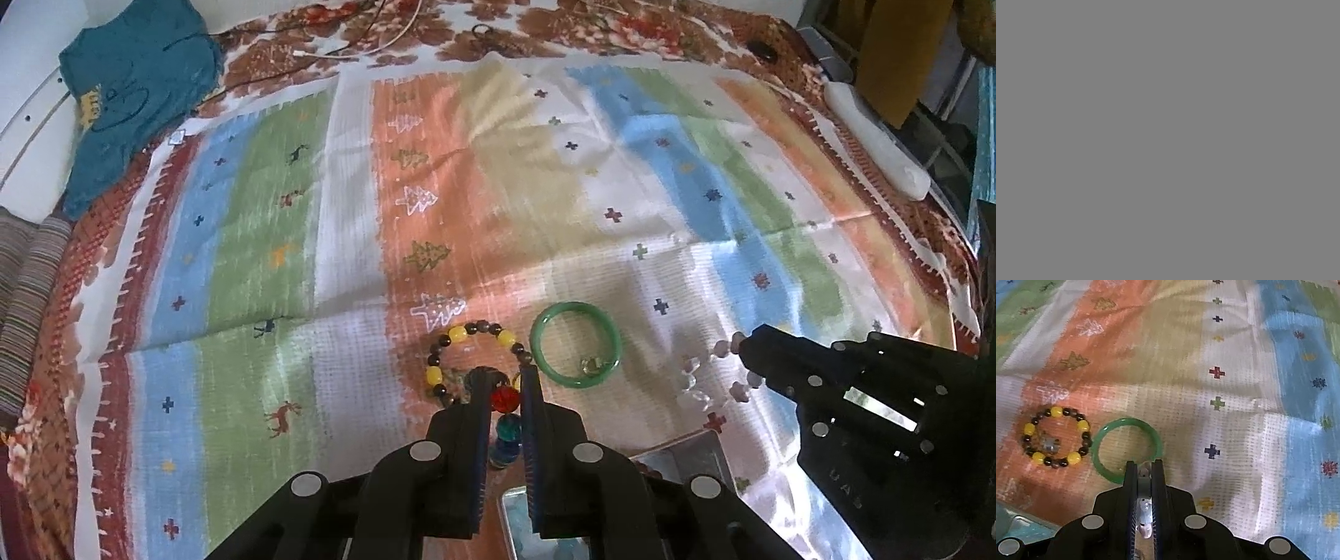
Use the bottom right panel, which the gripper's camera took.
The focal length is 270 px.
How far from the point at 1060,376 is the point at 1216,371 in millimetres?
199

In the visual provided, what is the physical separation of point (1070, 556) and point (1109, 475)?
0.658 feet

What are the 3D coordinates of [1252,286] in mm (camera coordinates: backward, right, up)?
(-455, 166, 252)

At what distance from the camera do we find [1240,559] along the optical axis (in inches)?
2.51

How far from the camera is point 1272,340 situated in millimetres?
370

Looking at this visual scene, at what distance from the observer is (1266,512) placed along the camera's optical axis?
0.783 ft

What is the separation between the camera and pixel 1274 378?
32.8cm

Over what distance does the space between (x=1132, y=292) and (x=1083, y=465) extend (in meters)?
0.316

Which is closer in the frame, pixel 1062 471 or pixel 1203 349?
pixel 1062 471

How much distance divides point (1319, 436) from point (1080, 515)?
0.897ft

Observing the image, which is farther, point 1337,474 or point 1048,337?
point 1048,337

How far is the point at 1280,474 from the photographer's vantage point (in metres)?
0.259

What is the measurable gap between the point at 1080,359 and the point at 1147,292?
0.183 m

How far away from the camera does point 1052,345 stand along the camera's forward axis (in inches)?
14.06

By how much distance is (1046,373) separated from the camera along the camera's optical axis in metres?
0.320

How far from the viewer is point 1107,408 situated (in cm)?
29.8

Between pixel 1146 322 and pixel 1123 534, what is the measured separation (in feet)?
1.172

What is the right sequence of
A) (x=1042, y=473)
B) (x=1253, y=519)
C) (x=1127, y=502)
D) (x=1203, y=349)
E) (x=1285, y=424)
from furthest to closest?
1. (x=1203, y=349)
2. (x=1285, y=424)
3. (x=1042, y=473)
4. (x=1253, y=519)
5. (x=1127, y=502)

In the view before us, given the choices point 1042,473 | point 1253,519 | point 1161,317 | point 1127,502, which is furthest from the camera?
point 1161,317

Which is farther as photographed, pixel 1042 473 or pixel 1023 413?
pixel 1023 413

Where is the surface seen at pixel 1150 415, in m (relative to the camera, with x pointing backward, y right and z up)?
(-0.296, -0.020, 0.005)

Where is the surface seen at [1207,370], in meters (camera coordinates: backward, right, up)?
(-0.331, 0.050, 0.061)

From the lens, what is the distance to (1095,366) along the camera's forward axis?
0.335 meters
